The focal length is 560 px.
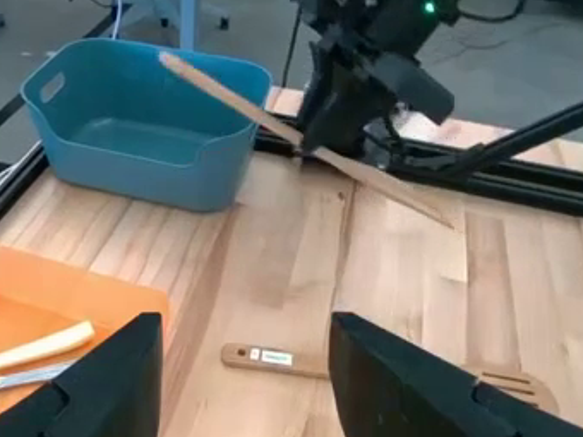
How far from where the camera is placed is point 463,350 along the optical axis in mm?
567

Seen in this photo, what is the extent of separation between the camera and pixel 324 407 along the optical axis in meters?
0.493

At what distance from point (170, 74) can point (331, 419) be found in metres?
0.479

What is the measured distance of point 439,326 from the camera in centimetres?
58.5

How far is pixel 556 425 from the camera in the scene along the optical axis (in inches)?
2.70

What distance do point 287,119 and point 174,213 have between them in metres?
0.255

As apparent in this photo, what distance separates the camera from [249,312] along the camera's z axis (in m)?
0.561

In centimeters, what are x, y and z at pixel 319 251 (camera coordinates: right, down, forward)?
(3.0, 3.8, 64.3)

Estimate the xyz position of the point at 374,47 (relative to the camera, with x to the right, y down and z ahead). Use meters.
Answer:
(0.058, -0.125, 0.427)

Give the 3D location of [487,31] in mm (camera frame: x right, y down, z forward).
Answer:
(1124, -1088, 3521)

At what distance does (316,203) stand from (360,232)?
6.9 centimetres

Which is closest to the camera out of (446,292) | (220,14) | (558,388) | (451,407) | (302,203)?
(451,407)

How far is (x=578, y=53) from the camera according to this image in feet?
11.216

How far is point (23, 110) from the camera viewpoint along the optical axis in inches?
89.36

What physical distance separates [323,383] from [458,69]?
2.845m

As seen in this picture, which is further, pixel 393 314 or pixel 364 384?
pixel 393 314

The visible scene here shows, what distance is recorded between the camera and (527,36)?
351.3cm

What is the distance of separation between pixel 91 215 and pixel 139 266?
10.3 centimetres

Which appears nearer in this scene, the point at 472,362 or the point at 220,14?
the point at 472,362

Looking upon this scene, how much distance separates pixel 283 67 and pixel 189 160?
2161mm

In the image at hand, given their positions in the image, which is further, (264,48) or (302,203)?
(264,48)

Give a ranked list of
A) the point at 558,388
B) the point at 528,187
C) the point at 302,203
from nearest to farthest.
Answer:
1. the point at 558,388
2. the point at 302,203
3. the point at 528,187

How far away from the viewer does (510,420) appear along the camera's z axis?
0.068 metres
